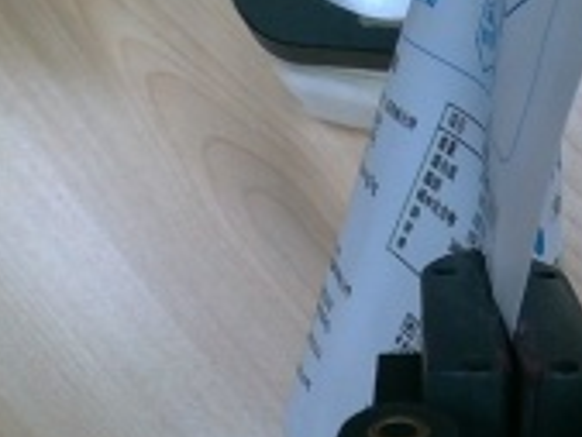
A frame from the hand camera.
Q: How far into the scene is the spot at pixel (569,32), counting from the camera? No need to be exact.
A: Depth: 3in.
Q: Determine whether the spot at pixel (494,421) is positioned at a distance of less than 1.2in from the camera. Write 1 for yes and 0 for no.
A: 0
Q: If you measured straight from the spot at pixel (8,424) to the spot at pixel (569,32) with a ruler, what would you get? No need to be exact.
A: That's roughly 9in.
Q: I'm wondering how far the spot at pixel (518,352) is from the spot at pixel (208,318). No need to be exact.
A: Straight line: 7in.
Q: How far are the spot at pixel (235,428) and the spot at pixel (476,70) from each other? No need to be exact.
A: Just about 7in.
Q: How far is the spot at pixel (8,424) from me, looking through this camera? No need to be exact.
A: Around 10in.
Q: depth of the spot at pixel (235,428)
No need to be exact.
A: I'd estimate 10in.
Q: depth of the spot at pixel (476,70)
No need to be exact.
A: I'd estimate 5in.
